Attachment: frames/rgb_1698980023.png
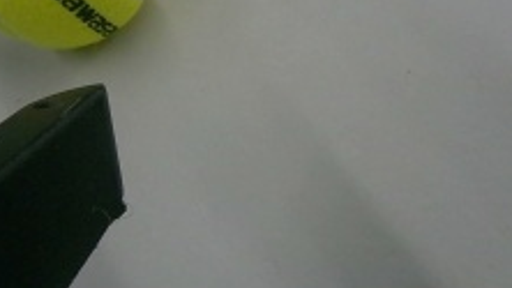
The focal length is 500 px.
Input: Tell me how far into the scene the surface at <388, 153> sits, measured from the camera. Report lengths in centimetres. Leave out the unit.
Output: 17.3
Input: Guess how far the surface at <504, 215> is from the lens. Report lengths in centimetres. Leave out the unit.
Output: 15.8
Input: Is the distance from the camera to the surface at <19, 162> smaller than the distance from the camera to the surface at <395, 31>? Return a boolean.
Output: true
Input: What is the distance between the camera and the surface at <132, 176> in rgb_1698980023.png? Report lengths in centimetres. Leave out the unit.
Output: 18.2
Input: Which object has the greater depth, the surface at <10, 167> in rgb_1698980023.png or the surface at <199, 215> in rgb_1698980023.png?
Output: surface at <199, 215> in rgb_1698980023.png
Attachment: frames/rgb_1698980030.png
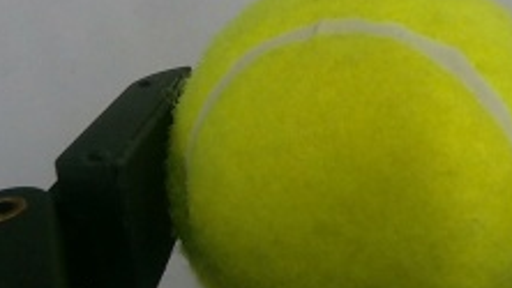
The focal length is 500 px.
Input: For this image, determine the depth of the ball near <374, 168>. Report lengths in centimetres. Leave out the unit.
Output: 6.3
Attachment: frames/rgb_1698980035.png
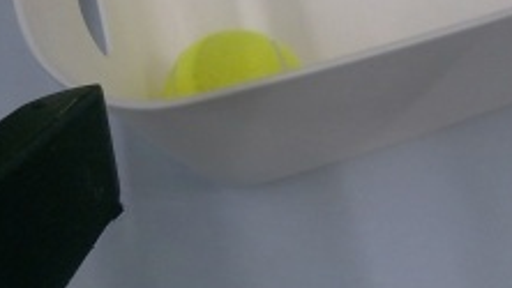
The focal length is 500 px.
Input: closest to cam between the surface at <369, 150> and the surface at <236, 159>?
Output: surface at <236, 159>
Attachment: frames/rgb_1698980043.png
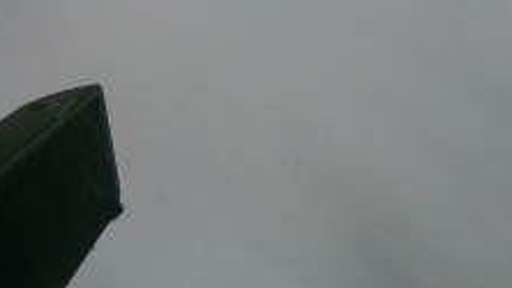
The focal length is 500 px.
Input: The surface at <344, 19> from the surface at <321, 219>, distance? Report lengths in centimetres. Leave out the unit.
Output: 10.6
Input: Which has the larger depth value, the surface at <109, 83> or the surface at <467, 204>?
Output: surface at <109, 83>
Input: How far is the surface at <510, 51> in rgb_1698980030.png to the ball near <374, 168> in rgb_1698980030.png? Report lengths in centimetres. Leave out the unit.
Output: 2.8
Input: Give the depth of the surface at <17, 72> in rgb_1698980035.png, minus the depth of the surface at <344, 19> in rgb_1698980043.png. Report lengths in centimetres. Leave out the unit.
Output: 5.9
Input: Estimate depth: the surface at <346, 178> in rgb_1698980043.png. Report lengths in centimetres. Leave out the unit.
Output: 18.9
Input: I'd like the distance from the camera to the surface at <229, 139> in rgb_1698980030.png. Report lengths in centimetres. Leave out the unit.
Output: 7.2
